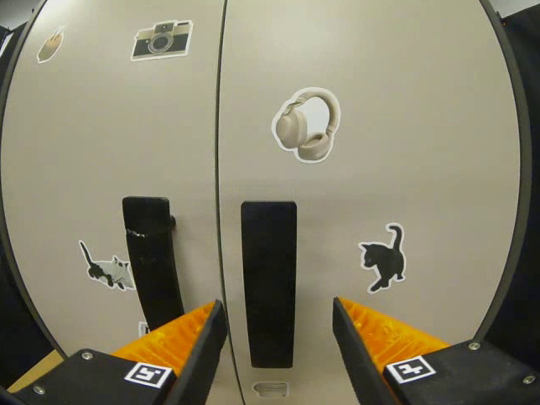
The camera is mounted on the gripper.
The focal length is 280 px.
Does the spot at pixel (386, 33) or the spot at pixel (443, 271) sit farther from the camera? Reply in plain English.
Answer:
Given the spot at pixel (386, 33) and the spot at pixel (443, 271), the farther one from the lens is the spot at pixel (443, 271).
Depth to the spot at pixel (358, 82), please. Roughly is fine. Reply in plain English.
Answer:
The camera sees the spot at pixel (358, 82) at a depth of 0.16 metres.
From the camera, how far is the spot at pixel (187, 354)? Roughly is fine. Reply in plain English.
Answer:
The spot at pixel (187, 354) has a depth from the camera of 0.10 metres.
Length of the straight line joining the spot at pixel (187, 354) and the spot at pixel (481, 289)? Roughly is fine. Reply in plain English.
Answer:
A string stretched from the spot at pixel (187, 354) to the spot at pixel (481, 289) would measure 0.26 metres.
